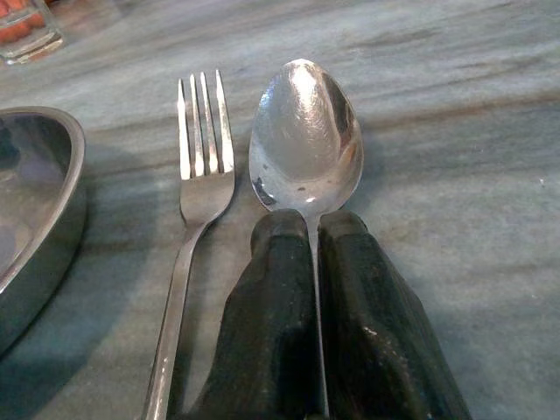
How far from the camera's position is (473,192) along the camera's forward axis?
0.10 meters

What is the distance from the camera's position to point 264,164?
130 millimetres

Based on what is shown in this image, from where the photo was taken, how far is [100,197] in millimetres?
143

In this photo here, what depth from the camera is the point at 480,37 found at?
0.506 ft

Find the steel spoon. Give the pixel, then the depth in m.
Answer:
(305, 138), 0.129 m

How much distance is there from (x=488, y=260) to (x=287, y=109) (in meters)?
0.08

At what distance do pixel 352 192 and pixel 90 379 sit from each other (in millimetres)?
93

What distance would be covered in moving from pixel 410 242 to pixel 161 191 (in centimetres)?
9.2

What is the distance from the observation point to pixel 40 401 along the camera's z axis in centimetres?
9.2

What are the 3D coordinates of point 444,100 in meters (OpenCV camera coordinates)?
(0.061, -0.039, 0.132)

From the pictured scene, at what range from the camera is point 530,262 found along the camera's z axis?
0.09 m

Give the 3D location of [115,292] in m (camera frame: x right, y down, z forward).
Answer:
(-0.051, 0.028, 0.110)

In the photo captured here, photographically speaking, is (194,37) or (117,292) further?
(194,37)

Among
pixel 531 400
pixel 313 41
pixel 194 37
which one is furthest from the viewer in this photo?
pixel 194 37

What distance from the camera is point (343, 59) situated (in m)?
0.17

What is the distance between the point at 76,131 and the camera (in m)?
0.13

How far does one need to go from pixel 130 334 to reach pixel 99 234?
4.7cm

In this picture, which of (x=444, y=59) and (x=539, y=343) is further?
(x=444, y=59)
